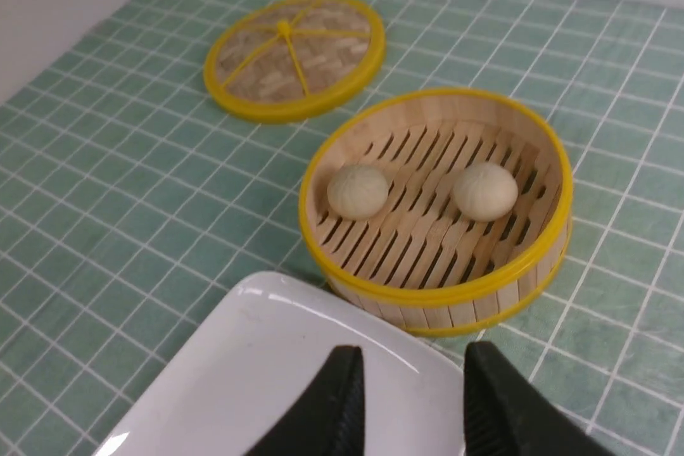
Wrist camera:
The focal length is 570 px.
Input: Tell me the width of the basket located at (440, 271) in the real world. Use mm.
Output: 219 millimetres.
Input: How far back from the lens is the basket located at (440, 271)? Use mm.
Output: 466 millimetres.
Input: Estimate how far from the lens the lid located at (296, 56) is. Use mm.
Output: 687 millimetres.
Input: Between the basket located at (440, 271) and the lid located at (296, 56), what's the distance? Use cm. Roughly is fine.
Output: 36 centimetres.
